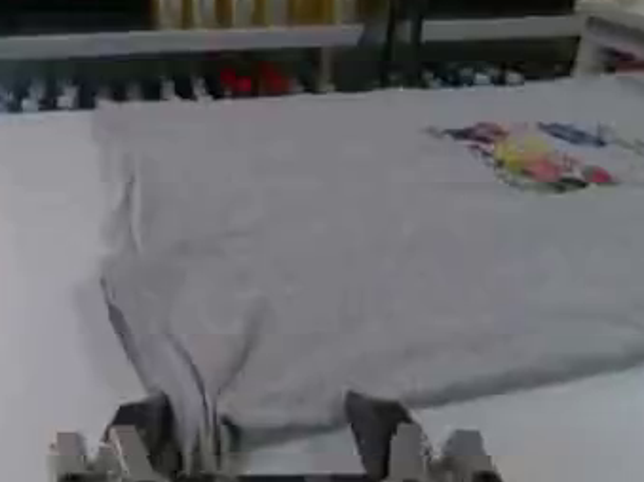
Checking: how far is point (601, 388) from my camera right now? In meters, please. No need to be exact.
0.26 m
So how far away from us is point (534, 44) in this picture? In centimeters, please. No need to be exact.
174 cm
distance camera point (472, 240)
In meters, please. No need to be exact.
0.37 m
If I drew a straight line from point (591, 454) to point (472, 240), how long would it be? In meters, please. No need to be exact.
0.16 m
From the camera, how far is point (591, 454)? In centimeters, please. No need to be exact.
23 cm
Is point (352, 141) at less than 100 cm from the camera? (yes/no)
Yes
